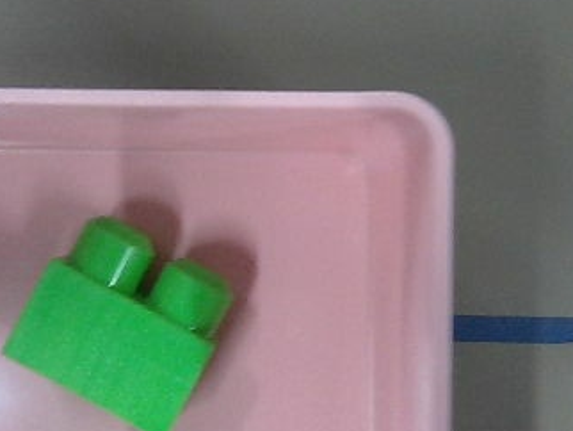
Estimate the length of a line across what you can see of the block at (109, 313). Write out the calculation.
True size ≈ 6.4 cm
Edge pixels: (41, 276), (205, 366)
Size in pixels = √((205 - 41)² + (366 - 276)²) = 187 px
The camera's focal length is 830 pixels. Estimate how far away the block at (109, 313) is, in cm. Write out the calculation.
Distance from the camera = focal length × true size / size in pixels = 830 × 6.4 / 187 = 28.4 cm
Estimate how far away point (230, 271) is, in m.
0.311
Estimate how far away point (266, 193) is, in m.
0.308
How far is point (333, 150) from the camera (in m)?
0.300
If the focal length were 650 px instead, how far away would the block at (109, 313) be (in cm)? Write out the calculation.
Distance from the camera = focal length × true size / size in pixels = 650 × 6.4 / 187 = 22.2 cm
